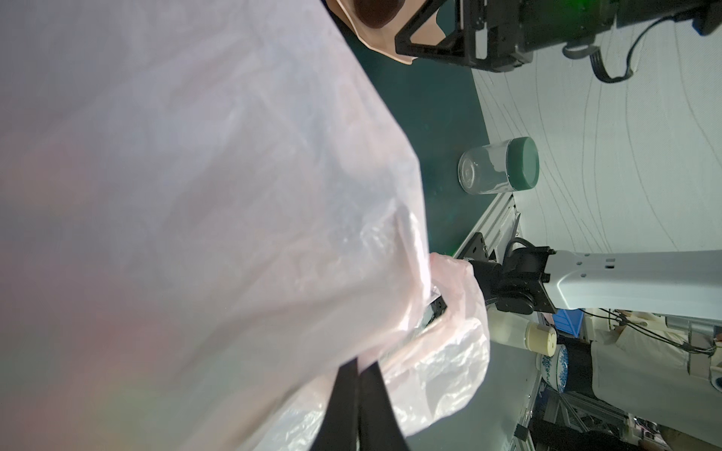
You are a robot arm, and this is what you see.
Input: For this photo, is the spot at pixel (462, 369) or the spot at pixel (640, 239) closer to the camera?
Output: It's the spot at pixel (462, 369).
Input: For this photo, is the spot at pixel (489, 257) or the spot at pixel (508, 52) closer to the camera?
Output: It's the spot at pixel (508, 52).
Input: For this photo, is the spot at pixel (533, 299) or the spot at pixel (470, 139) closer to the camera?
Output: It's the spot at pixel (533, 299).
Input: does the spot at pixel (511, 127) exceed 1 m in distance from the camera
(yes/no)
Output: No
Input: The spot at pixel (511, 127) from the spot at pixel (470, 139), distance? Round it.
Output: My estimate is 0.13 m.
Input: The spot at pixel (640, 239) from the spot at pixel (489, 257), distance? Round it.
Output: approx 0.30 m
